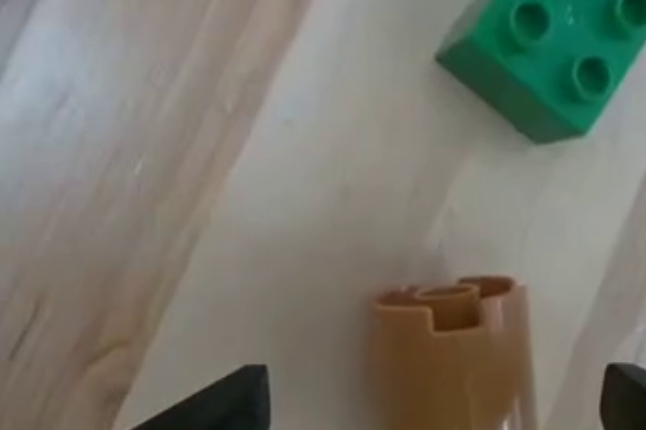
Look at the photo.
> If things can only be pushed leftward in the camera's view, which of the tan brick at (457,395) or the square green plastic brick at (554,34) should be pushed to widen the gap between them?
The tan brick
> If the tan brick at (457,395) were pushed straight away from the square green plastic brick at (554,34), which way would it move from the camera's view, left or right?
Left
